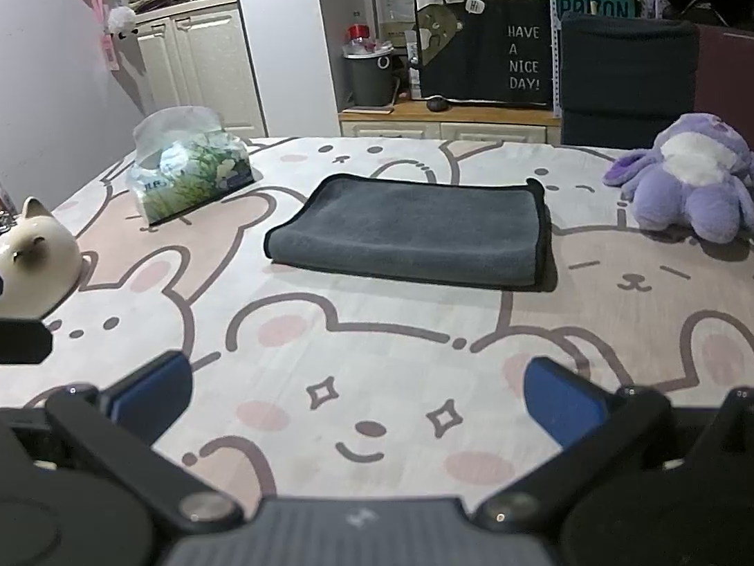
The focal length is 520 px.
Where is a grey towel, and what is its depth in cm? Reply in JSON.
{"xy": [484, 236], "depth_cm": 54.2}
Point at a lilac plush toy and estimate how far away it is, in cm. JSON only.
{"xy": [692, 178], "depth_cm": 48.4}
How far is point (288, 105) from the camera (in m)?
2.56
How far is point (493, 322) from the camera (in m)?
0.45
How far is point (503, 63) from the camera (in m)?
2.14
